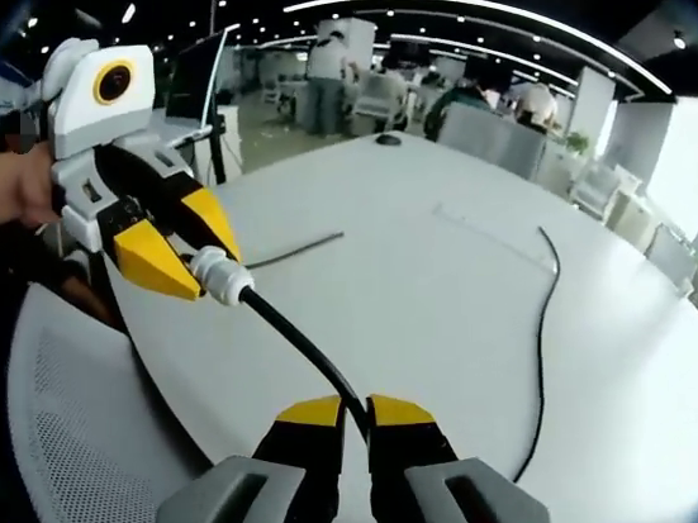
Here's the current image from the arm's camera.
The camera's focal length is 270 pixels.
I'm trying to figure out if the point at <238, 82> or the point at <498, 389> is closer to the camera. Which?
point at <498, 389>
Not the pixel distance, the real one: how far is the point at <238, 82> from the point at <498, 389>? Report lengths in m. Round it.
5.6
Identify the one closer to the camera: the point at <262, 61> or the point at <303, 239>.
point at <303, 239>
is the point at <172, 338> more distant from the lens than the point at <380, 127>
Nope
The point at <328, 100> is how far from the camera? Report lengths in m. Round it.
2.9
